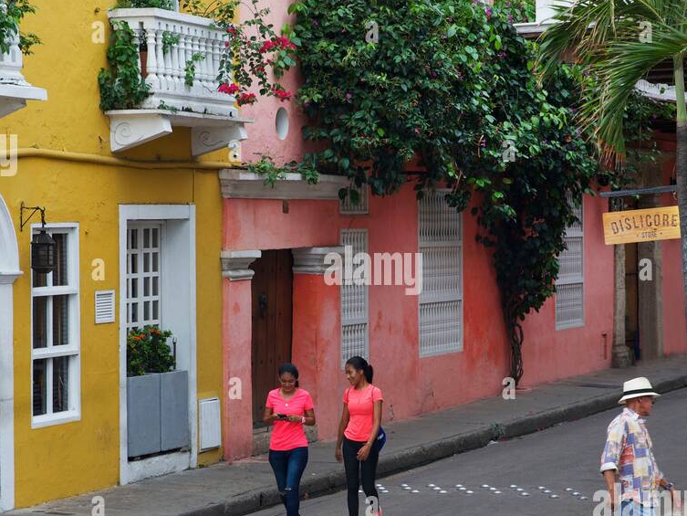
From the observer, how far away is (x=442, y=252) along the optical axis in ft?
69.3

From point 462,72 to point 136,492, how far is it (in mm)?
6782

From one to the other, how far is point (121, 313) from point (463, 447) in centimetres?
544

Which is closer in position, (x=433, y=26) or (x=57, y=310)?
(x=57, y=310)

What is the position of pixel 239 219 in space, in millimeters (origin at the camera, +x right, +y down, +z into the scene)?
(-1195, -439, 16666)

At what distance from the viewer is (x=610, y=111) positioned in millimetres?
8110

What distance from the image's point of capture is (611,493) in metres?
9.37

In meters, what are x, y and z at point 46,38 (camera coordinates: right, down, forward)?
(-2.81, -2.07, 13.81)

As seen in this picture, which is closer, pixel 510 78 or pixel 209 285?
pixel 209 285

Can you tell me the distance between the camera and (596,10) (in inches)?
334

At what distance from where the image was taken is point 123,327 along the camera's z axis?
14979mm

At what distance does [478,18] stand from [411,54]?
1625 millimetres

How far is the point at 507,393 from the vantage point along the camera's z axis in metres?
22.4

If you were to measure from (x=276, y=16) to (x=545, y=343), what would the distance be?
8.79 metres

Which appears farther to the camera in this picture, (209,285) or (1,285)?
(209,285)

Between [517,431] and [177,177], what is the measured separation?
6604mm

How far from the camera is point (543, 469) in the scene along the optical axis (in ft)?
54.3

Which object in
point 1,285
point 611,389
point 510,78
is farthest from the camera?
point 611,389

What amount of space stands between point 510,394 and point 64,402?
973 cm

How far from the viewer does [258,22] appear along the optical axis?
52.5 feet

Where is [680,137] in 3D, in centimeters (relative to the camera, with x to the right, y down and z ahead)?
(187, -67, 803)

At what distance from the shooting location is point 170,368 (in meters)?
15.7

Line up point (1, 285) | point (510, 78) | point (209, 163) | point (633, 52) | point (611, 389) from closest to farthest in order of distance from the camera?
point (633, 52) → point (1, 285) → point (209, 163) → point (510, 78) → point (611, 389)
